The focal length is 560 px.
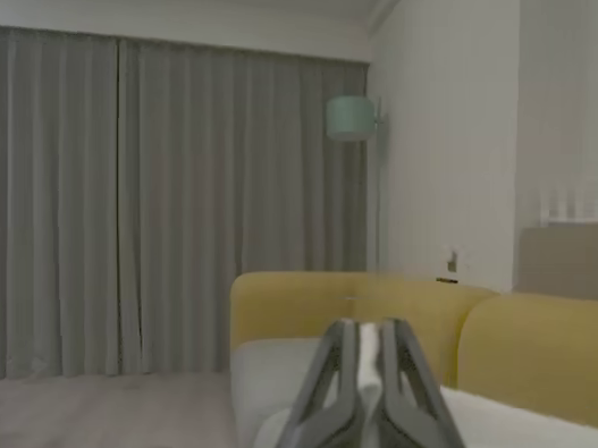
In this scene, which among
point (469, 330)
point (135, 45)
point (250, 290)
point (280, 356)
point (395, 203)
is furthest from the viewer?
point (135, 45)

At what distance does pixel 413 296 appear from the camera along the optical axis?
2014 mm

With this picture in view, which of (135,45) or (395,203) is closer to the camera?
(395,203)

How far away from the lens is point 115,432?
2.32m

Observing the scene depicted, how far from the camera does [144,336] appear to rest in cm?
346.3

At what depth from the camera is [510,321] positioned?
4.491 feet

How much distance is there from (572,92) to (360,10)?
2035 millimetres

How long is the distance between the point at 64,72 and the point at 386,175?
6.412 ft

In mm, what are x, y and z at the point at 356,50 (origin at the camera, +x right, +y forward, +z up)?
(383, 3725, 1113)

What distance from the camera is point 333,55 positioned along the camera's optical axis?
369.6 cm

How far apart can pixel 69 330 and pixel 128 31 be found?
5.869 feet

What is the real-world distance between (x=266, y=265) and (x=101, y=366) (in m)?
1.16

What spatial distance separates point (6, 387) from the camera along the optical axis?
309.0cm

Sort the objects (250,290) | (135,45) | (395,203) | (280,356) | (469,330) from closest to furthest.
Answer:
(469,330) < (280,356) < (250,290) < (395,203) < (135,45)

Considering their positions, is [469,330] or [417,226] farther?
[417,226]

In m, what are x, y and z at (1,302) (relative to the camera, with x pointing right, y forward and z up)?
(-1.701, 3.348, -0.460)

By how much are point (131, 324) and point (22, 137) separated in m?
1.23

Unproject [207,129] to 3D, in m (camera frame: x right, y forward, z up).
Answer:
(-0.553, 3.600, 0.568)

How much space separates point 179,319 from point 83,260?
651 mm

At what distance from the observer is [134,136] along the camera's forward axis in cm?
352.5

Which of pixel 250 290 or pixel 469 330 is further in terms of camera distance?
pixel 250 290

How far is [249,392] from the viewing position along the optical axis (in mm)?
1830

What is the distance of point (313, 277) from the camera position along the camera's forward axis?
112.79 inches
